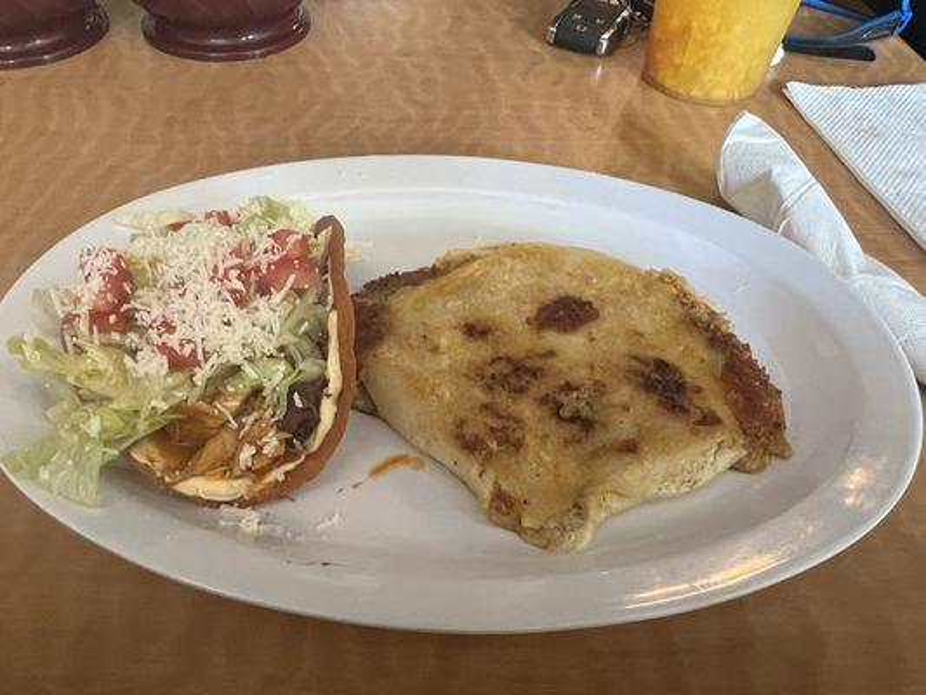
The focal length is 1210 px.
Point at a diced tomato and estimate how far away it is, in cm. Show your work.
Pixel: (101, 320)
Edge pixels: (63, 320), (127, 320)
Apparent size = 127 - 63 = 64 px
True size ≈ 2.0 cm
Distance from the camera = focal length * true size / apparent size = 1210 * 2.0 / 64 = 37.8 cm
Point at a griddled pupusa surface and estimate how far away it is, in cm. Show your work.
Pixel: (563, 383)
Edge pixels: (358, 337), (782, 431)
Apparent size = sqrt((782 - 358)^2 + (431 - 337)^2) = 434 px
True size ≈ 14.5 cm
Distance from the camera = focal length * true size / apparent size = 1210 * 14.5 / 434 = 40.4 cm
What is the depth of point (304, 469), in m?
0.382
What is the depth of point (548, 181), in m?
0.503
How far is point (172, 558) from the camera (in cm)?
34.3
